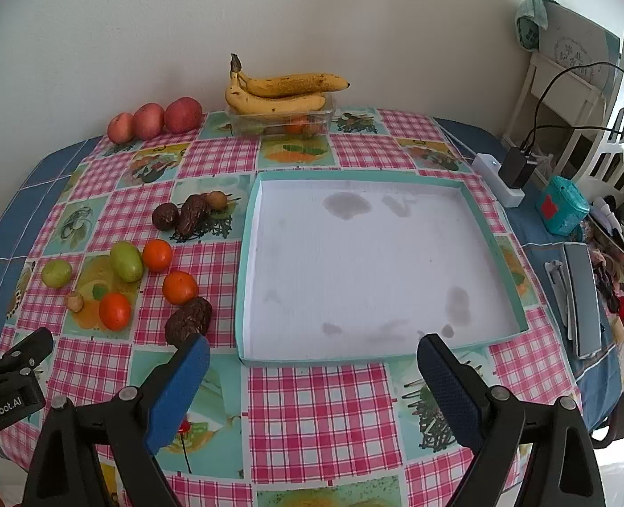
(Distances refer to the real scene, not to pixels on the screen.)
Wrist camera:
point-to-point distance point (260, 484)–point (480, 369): 9.2 inches
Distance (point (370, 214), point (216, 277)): 7.8 inches
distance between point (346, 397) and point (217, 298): 6.3 inches
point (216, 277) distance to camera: 11.0 inches
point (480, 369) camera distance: 8.8 inches
